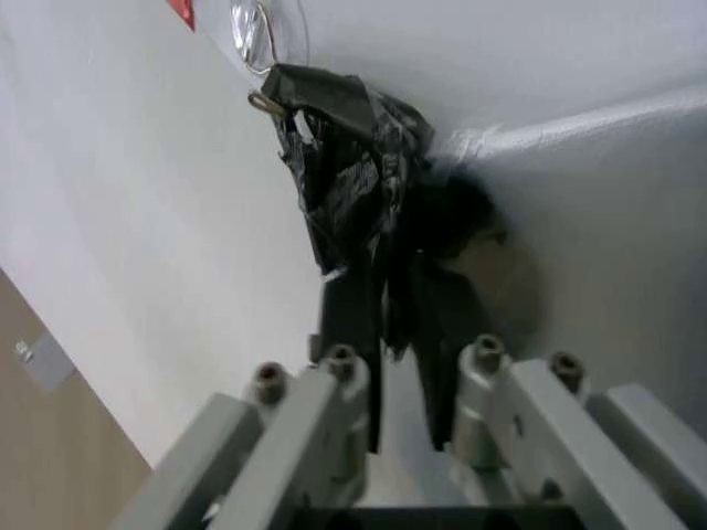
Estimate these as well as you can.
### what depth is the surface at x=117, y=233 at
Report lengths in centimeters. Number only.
34.7

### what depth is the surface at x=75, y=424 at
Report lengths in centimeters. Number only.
179.8

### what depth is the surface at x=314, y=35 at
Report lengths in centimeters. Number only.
14.3

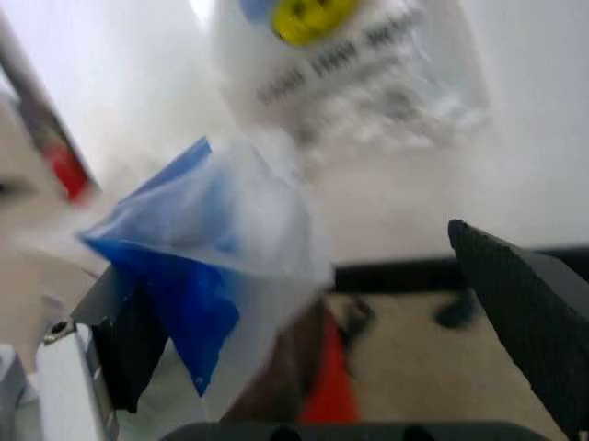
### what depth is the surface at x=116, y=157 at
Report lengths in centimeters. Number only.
78.6

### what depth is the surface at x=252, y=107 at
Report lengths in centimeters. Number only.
47.3

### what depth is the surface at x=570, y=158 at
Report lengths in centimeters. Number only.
32.5

